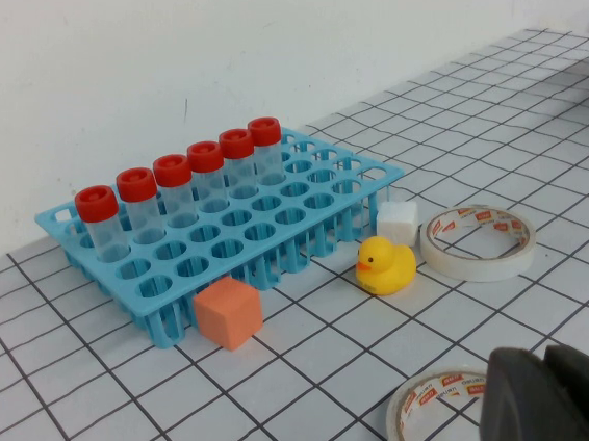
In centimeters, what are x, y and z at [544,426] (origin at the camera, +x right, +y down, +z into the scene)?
(3.3, 2.7, 8.4)

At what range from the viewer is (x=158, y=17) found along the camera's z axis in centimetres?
62.6

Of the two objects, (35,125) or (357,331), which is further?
(35,125)

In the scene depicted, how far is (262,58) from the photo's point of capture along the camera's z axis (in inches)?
28.72

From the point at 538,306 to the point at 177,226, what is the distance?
0.927 ft

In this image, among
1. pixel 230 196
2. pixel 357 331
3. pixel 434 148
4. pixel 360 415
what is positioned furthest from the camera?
pixel 434 148

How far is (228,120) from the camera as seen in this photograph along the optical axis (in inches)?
28.57

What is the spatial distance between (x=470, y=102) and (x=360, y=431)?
561 millimetres

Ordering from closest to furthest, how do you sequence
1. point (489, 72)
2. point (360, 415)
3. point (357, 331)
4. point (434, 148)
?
point (360, 415) → point (357, 331) → point (434, 148) → point (489, 72)

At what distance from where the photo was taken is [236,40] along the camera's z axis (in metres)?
0.696

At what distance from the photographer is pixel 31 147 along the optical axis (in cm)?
58.5

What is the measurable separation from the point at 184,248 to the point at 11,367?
0.149m

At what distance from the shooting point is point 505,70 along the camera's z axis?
0.926 metres

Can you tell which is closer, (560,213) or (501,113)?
(560,213)

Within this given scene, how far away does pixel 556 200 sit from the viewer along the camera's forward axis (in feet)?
1.938

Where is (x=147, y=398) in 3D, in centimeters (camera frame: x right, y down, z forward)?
(-9.7, 11.8, 41.8)

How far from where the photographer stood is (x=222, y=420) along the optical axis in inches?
15.55

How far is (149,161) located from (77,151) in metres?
0.081

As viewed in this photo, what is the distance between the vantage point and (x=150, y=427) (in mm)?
395

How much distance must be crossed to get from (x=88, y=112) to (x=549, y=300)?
17.35 inches

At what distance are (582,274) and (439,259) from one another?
0.107m

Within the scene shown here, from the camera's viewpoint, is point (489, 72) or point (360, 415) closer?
point (360, 415)

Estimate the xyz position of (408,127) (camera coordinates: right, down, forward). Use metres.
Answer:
(0.138, -0.113, 0.773)
